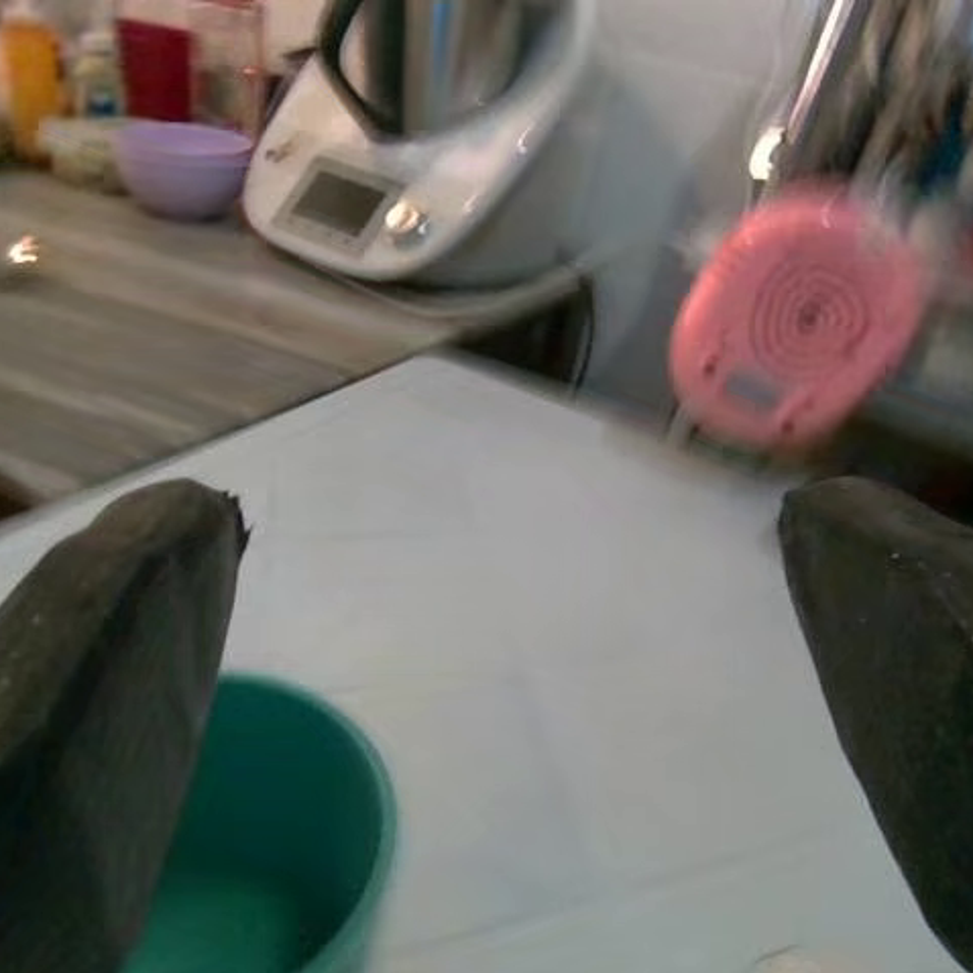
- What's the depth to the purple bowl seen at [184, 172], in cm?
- 84.2 centimeters
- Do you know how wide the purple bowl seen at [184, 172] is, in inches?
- 5.0 inches
